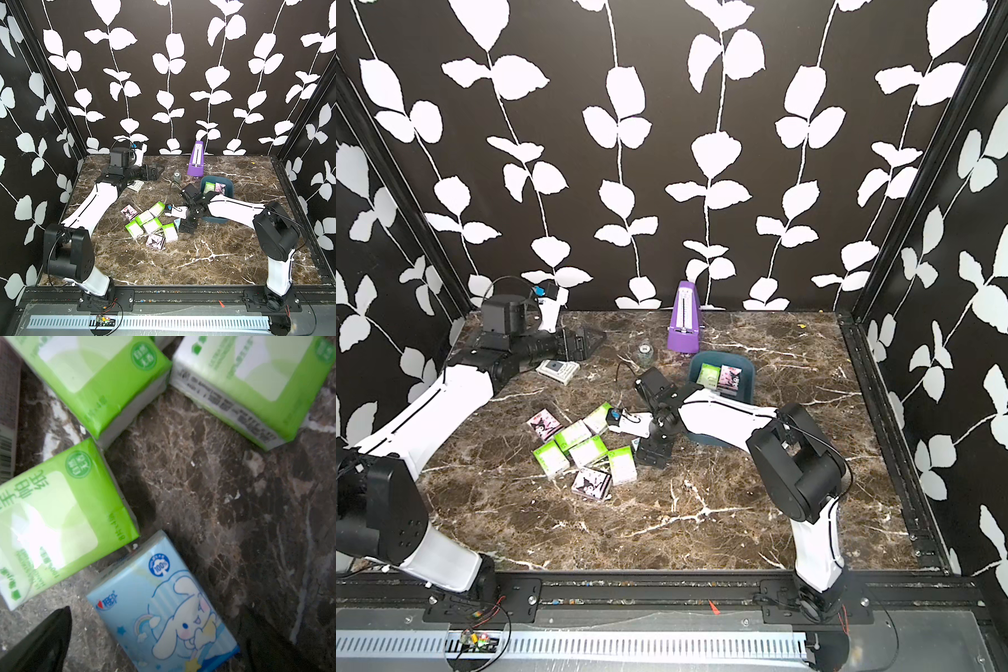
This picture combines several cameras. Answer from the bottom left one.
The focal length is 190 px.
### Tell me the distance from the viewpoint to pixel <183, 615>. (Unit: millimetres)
98 millimetres

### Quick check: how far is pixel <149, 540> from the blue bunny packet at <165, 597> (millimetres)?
32 millimetres

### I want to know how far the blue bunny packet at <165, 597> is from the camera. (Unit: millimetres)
97 millimetres

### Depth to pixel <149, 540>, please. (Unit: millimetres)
115 millimetres

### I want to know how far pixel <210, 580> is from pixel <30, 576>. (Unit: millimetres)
105 millimetres

